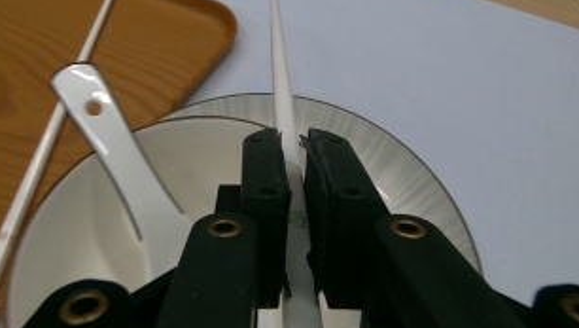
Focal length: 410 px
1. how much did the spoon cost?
i can't tell the spoon's price from a photo.
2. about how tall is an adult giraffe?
roughly 4.5 to 5.5 metres
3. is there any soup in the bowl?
no, none that i can see.
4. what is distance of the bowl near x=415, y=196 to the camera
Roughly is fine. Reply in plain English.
The bowl near x=415, y=196 appears at a camera distance of 21 cm.
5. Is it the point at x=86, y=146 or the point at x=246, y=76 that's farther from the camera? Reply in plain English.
In this photo, of the point at x=86, y=146 and the point at x=246, y=76, the more distant one is the point at x=246, y=76.
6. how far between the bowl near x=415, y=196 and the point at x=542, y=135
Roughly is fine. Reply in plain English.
Measured point to point, the bowl near x=415, y=196 and the point at x=542, y=135 are 12 cm apart.
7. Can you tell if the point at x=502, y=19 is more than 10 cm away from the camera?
Yes.
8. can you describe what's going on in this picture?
a black gripper is holding a long, thin white stick upright over some pale dishes. a white spoon rests in a bowl, and there's a brown wooden tray with another white stick at the left. the dishes sit on a plain, light-coloured surface.
